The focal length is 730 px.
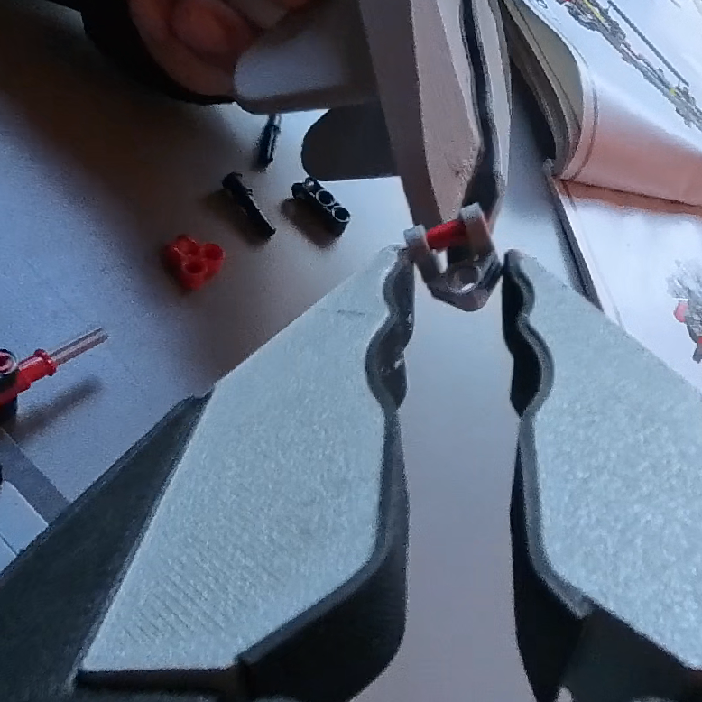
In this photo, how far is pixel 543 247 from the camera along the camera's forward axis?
0.980 feet

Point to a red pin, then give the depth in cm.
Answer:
(443,233), 14.5 cm

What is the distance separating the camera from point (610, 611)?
0.066 meters

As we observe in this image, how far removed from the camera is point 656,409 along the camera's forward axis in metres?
0.089

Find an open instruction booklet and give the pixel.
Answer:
[673,100]

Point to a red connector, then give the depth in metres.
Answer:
[191, 263], 0.229 metres

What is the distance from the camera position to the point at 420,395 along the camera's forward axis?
24.0 cm
